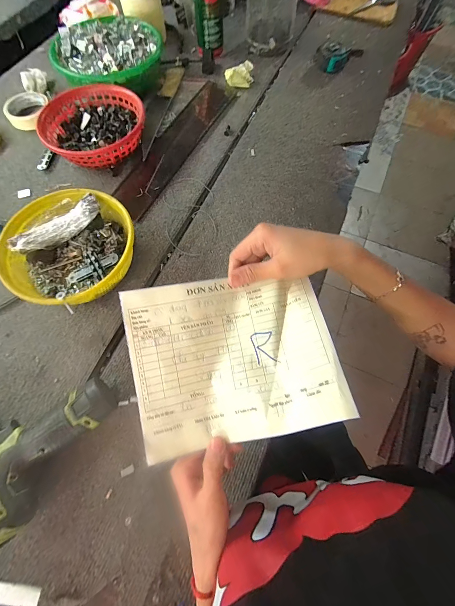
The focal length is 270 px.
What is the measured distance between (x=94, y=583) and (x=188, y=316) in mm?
322

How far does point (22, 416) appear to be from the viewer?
0.364 metres

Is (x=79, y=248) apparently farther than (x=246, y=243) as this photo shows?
Yes

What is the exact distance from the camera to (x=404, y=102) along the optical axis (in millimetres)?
1834

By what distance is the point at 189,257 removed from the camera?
465 millimetres

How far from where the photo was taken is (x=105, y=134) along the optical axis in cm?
51.9

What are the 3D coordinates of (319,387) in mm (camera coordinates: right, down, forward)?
(79, 72, 230)

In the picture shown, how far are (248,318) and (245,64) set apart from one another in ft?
2.064

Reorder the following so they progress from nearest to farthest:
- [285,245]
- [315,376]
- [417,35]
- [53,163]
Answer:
[315,376], [285,245], [53,163], [417,35]

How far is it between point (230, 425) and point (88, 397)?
19.2 centimetres

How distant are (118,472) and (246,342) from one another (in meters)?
0.245

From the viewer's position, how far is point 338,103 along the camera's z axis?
1.967 feet

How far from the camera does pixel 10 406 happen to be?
369mm

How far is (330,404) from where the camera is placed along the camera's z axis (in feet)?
0.722

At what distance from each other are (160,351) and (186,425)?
7.6 cm

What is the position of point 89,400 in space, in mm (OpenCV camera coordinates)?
(-171, 120, 334)

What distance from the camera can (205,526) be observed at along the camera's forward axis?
0.768 feet

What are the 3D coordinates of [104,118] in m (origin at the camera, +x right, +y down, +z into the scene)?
(-0.243, -0.364, 0.534)

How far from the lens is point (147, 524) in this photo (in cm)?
32.5

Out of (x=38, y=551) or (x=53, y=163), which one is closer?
(x=38, y=551)

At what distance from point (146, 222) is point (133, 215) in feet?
0.095

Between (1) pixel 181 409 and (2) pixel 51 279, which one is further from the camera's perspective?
(2) pixel 51 279

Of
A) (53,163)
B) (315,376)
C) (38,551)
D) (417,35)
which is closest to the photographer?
(315,376)
